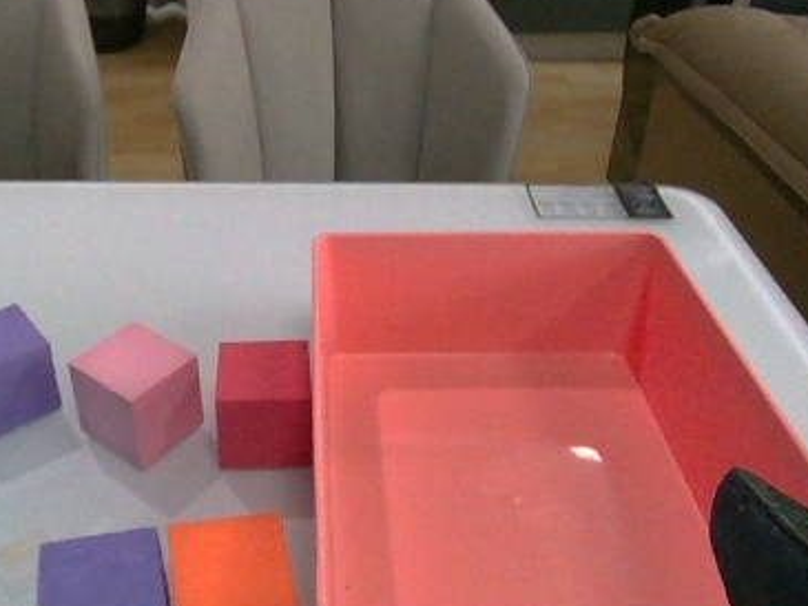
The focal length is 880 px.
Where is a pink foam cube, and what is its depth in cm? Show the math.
Pixel: (133, 383)
Edges: (102, 343), (178, 443)
Size in pixels = sqrt((178 - 102)^2 + (443 - 343)^2) = 126 px
Physical size ≈ 8.4 cm
Distance from the camera = focal length * physical size / size in pixels = 880 * 8.4 / 126 = 58.7 cm
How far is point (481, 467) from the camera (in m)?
0.57
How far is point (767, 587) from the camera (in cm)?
8.9
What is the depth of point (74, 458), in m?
0.59
